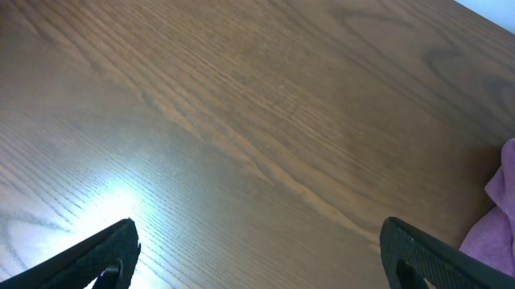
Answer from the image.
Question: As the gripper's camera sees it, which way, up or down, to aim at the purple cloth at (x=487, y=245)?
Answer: down

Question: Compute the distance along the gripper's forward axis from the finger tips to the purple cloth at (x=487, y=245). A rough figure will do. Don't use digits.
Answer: sixteen centimetres

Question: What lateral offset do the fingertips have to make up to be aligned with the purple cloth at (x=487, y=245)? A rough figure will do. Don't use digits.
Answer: right: twenty-eight centimetres

